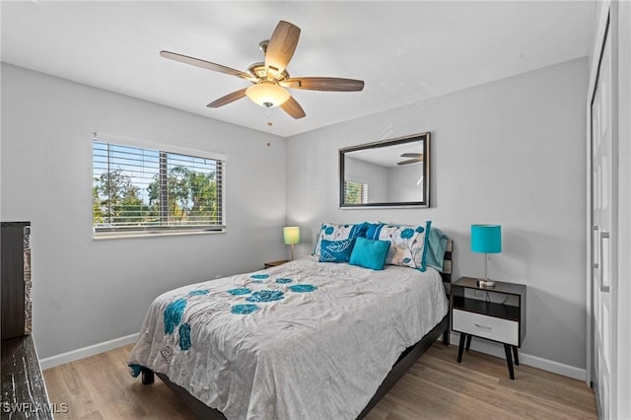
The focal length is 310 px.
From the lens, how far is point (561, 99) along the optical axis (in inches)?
98.1

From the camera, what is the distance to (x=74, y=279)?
9.04 feet

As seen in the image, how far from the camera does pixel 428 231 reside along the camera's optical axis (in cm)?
301

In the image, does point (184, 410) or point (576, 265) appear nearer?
point (184, 410)

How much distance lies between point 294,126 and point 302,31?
2.16 metres

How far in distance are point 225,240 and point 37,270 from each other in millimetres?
1784

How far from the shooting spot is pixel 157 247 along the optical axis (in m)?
3.30

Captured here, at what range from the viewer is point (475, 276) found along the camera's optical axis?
2.91 meters

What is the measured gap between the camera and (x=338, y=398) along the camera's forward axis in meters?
1.55

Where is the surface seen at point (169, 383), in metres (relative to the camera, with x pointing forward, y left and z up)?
(2.00, 0.96, -1.13)

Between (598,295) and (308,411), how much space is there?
191cm

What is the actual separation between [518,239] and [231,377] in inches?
100

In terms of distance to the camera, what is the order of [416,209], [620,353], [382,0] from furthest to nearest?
1. [416,209]
2. [382,0]
3. [620,353]

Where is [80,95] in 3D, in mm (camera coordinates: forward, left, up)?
(2799, 2148, 1049)

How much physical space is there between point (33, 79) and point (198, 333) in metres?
2.59

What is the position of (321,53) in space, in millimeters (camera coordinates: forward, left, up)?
(2305, -48, 1175)

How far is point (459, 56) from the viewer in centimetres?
239

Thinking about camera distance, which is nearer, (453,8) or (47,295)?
(453,8)

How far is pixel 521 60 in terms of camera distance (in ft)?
8.07

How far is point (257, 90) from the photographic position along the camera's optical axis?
2029mm

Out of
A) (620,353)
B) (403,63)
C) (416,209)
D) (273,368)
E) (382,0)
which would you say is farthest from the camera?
(416,209)

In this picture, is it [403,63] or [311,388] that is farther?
[403,63]

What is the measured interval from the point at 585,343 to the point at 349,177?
269 cm
